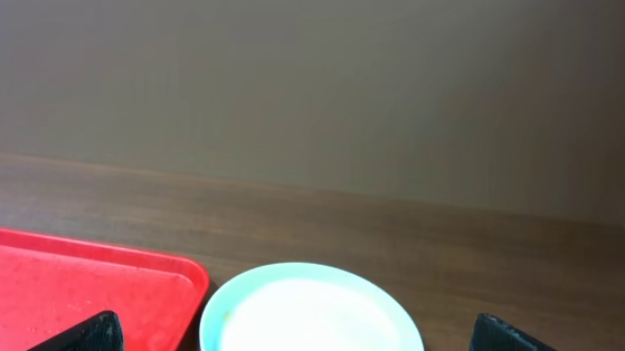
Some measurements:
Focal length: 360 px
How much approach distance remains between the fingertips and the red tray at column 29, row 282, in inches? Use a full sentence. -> Projected onto the approach axis, the distance from the fingertips to the red tray at column 29, row 282 comes to 8.4 inches.
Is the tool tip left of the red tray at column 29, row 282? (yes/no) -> No
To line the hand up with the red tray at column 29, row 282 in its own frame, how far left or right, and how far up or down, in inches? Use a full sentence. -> To center the red tray at column 29, row 282 on the tool axis, the gripper moves 10.4 inches left and 6.0 inches down.
